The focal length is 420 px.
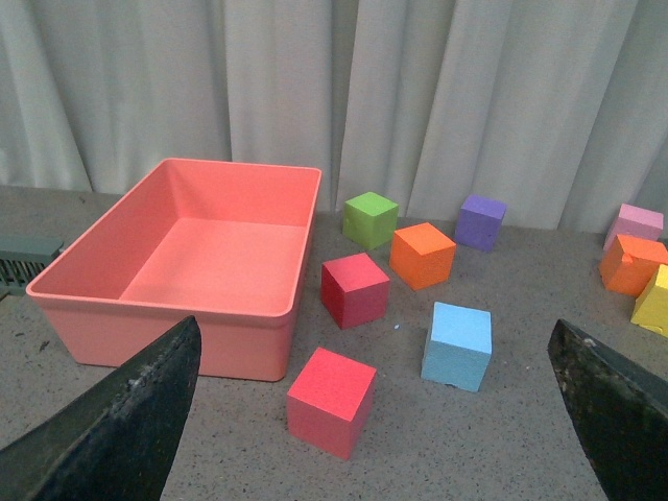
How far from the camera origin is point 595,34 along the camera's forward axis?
0.552 metres

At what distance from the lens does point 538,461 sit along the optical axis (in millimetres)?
366

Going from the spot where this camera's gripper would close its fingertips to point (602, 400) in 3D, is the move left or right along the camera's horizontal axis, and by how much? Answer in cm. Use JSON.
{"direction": "right", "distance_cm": 4.3}

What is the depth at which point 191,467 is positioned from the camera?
344 millimetres

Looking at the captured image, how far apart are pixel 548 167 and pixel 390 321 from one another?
0.383 m

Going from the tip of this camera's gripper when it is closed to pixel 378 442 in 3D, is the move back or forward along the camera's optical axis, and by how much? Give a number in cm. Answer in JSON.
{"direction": "forward", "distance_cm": 27.2}

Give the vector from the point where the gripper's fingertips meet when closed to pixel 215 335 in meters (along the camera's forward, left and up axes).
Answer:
(0.273, 0.116, -0.053)

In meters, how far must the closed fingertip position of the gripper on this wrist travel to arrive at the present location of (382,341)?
0.388

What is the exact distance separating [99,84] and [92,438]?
29.58 inches

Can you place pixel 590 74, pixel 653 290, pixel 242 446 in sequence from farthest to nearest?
pixel 590 74 > pixel 653 290 > pixel 242 446

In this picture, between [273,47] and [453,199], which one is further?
[453,199]

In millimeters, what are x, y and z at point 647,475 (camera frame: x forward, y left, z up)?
(73, -56, -39)

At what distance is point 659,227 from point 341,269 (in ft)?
1.592

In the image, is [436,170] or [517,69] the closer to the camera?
[517,69]

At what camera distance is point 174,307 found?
35.6 centimetres

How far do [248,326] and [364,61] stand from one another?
42.8 cm

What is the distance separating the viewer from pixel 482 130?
2.094 ft

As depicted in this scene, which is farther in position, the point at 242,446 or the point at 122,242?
the point at 122,242

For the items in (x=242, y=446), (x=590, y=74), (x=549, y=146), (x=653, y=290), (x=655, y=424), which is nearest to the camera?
(x=655, y=424)

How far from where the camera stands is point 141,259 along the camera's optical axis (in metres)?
0.563

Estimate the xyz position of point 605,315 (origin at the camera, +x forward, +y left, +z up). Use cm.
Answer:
(54.0, -35.7, -7.7)

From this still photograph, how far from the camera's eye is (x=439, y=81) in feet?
1.968

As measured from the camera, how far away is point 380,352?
1.525 feet

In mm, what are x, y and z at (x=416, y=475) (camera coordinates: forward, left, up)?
(350, -71, -185)

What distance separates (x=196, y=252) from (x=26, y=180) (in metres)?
0.417

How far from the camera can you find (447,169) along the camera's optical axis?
2.213 ft

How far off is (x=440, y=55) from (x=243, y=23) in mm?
287
